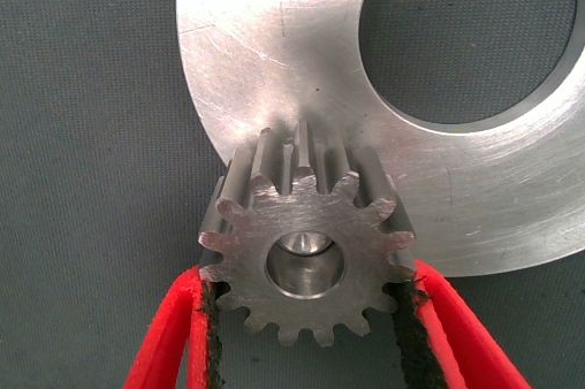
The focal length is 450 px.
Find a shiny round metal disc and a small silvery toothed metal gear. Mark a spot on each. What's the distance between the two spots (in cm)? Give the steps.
Shiny round metal disc: at (516, 189), depth ≈ 11.5 cm
Small silvery toothed metal gear: at (305, 227), depth ≈ 7.9 cm
Difference in the image plane ≈ 5.8 cm
Depth difference = 11.5 - 7.9 = 3.6 cm
Distance = sqrt(difference in the image plane^2 + depth difference^2) = sqrt(5.8^2 + 3.6^2) = 6.8 cm
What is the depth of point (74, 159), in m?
0.132
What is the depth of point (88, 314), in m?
0.155
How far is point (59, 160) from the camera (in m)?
0.133
